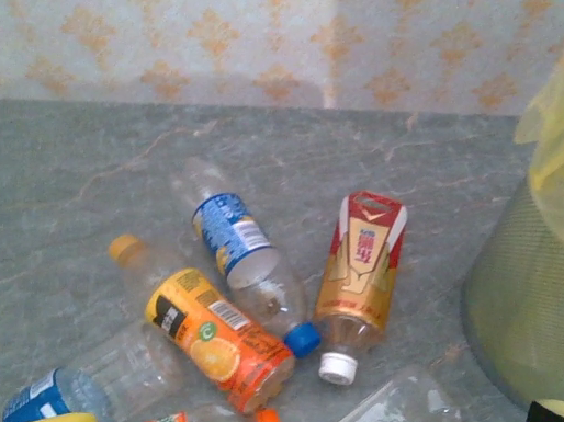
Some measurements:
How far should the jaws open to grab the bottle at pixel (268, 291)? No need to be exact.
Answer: About 5 cm, judging by the image.
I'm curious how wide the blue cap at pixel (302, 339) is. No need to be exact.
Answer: About 3 cm, judging by the image.
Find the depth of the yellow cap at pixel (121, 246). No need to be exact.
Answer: The yellow cap at pixel (121, 246) sits about 40 cm away.
